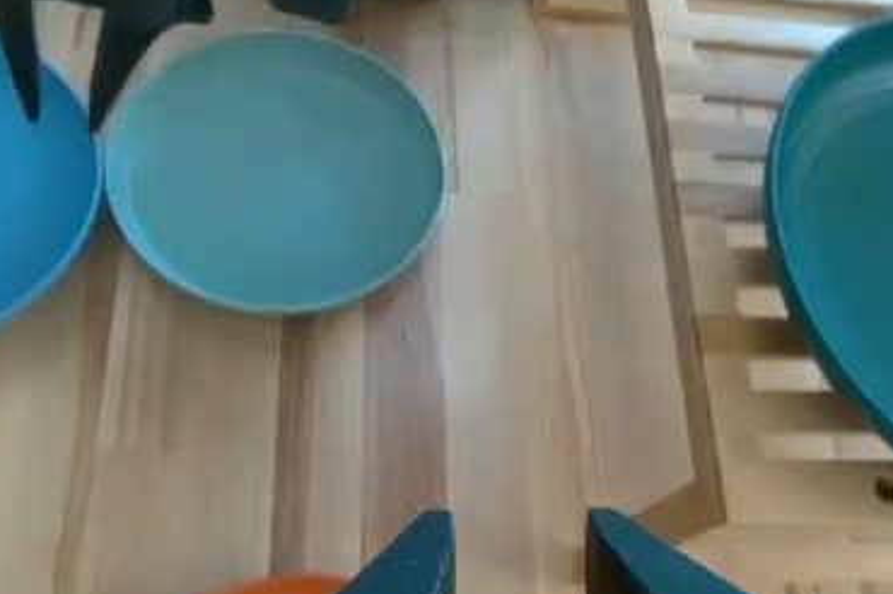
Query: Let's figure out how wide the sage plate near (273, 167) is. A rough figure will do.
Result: 19 cm.
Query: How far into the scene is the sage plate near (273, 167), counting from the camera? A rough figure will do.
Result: 45 cm.
